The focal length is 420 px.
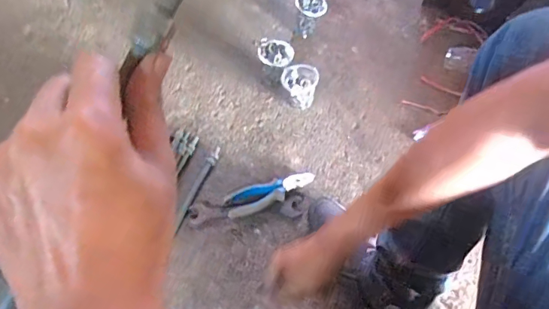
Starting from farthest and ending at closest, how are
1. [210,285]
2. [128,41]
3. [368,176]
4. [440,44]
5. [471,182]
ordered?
[440,44] → [128,41] → [368,176] → [210,285] → [471,182]

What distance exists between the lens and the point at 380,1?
117.0 cm

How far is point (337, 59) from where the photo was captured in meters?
1.020

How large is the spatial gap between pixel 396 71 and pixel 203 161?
52.9 centimetres

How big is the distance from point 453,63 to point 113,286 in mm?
1024

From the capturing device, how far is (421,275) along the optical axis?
0.572 metres

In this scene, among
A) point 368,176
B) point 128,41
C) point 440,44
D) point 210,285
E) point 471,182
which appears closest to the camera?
point 471,182

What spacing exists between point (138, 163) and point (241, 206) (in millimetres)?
595

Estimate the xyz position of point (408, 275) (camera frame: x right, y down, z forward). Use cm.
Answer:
(18.3, 16.5, 57.3)

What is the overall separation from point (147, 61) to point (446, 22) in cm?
107.9

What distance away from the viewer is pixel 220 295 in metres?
0.703

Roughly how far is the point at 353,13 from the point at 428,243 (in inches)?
29.60

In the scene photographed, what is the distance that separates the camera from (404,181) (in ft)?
1.360

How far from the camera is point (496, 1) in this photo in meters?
1.062

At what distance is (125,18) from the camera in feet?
3.340

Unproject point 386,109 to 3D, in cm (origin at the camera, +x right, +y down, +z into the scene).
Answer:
(24.8, -9.9, 93.3)

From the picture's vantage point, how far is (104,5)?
3.436 feet

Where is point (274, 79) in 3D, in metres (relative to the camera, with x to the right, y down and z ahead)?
(0.001, -0.167, 0.940)

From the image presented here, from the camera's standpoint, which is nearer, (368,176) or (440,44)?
(368,176)

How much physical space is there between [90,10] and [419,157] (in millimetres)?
938

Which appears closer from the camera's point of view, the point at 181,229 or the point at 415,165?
the point at 415,165

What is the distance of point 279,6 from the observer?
3.676 feet
